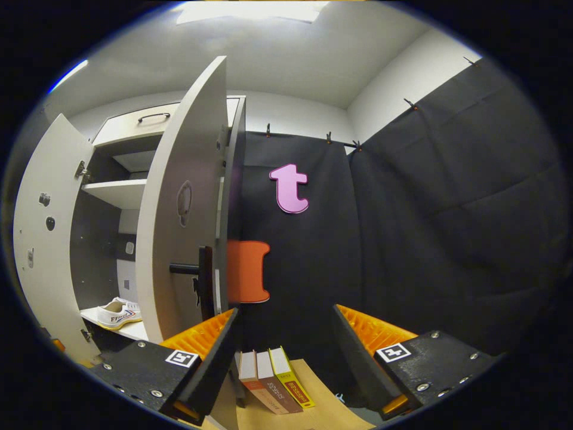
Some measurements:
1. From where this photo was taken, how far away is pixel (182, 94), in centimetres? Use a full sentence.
Measured from the camera, pixel (182, 94) is 145 centimetres away.
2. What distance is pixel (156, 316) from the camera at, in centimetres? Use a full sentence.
The range from the camera to pixel (156, 316) is 9 centimetres.
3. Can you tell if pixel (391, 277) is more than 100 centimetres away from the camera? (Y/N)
N
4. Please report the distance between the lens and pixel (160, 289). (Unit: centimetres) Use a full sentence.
Pixel (160, 289) appears at a camera distance of 11 centimetres.
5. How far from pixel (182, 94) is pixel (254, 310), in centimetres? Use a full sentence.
The vector from pixel (254, 310) to pixel (182, 94) has a length of 234 centimetres.
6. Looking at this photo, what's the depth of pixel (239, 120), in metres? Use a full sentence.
Pixel (239, 120) has a depth from the camera of 0.42 metres.
